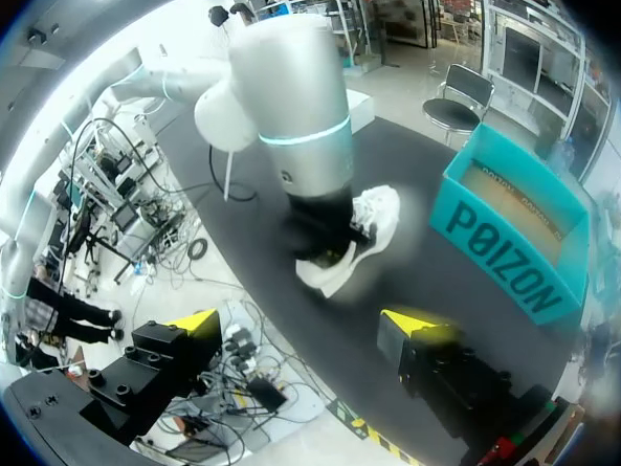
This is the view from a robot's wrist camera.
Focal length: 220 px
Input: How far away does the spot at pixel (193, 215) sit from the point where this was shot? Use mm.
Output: approximately 1796 mm
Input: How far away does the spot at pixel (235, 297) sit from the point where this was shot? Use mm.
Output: approximately 1309 mm
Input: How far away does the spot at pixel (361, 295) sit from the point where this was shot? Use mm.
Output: approximately 422 mm
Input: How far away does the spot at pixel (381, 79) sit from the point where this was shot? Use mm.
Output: approximately 2405 mm
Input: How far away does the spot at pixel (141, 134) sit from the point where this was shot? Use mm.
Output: approximately 2818 mm
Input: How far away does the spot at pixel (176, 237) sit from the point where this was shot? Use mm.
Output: approximately 1698 mm
